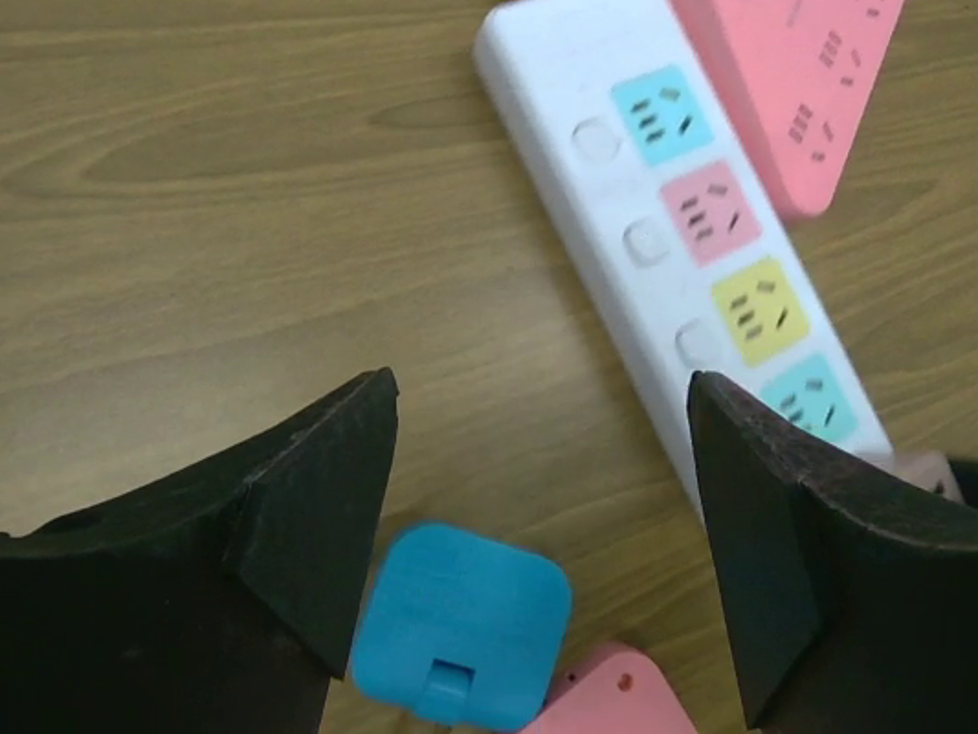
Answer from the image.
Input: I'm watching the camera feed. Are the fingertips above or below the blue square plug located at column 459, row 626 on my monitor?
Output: Above
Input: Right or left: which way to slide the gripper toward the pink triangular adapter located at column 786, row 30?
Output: Right
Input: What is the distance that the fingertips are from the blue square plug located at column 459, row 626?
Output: 12.2 cm
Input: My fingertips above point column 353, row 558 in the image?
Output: Yes
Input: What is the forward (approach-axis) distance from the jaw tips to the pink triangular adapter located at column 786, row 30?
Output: 19.4 cm
